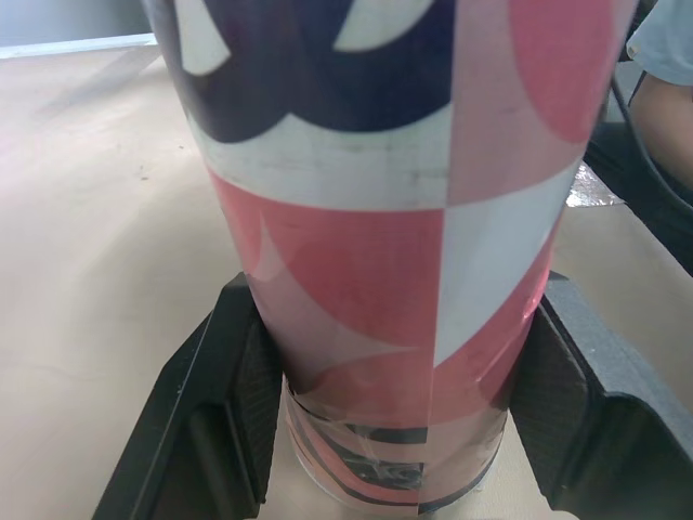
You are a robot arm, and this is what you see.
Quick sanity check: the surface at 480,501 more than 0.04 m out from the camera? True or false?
True.
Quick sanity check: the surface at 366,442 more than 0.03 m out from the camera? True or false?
True.
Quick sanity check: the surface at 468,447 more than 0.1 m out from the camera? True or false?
False.
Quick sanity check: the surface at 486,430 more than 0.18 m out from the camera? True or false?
False.
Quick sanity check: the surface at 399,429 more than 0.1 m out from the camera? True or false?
False.
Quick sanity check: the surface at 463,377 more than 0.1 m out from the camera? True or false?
False.
